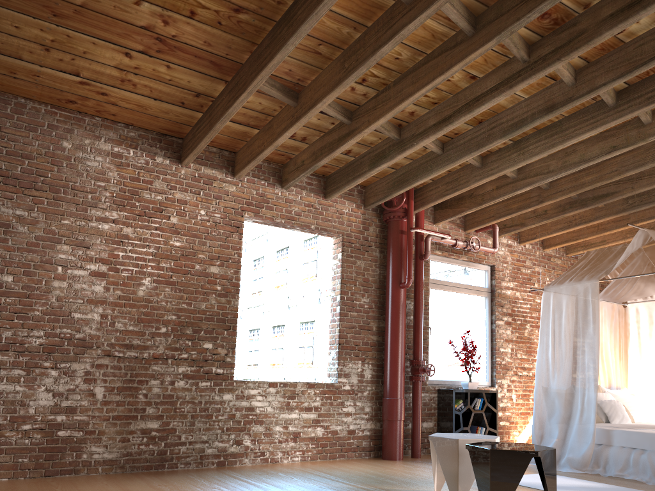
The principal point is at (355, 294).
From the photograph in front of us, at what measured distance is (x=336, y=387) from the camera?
21.8 feet

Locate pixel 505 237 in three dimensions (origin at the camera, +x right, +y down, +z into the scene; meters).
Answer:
(2.28, -0.87, 8.61)

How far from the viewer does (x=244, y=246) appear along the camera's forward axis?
37.7 m

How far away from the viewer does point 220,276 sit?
19.7 ft

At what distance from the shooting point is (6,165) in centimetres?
500

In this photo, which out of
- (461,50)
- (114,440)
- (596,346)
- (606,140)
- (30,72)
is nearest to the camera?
(461,50)

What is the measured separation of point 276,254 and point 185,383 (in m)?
28.1

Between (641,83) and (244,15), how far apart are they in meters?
3.36

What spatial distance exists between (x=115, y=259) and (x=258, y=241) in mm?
30897

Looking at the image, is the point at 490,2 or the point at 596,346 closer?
the point at 490,2

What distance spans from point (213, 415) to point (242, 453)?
523 mm

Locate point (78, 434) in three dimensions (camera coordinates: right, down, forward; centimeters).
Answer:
(-250, 127, 509)

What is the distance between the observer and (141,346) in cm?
548

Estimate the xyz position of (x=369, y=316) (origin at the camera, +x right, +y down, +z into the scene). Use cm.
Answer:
(17, 28, 704)

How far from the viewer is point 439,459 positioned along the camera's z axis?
4491 millimetres

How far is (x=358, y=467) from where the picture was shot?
607cm

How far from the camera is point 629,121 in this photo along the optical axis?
18.2 ft

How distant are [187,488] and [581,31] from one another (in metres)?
4.59

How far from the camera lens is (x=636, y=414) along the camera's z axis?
23.5 ft

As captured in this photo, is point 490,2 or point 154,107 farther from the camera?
point 154,107

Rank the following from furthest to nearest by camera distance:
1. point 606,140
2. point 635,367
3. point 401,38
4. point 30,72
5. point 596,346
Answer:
1. point 635,367
2. point 596,346
3. point 606,140
4. point 30,72
5. point 401,38

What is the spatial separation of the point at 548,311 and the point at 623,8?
3.74 m

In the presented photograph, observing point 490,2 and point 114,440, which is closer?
point 490,2
